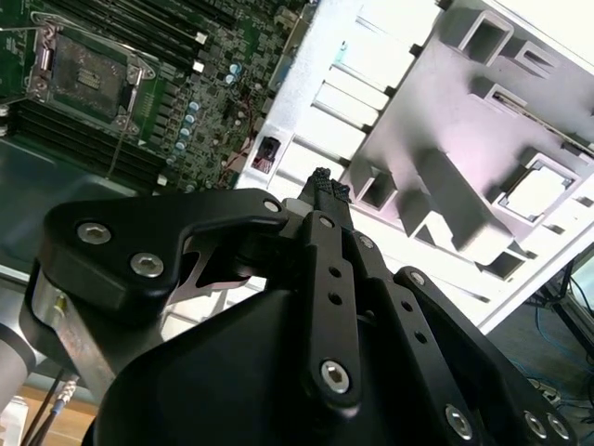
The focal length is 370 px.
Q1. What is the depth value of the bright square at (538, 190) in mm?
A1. 360

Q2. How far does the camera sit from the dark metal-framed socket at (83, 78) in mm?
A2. 317

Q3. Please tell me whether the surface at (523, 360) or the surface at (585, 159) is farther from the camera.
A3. surface at (523, 360)

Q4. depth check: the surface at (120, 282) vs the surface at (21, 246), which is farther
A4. surface at (21, 246)

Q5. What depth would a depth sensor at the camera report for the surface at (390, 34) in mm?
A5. 310

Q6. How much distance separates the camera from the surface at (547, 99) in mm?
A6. 328

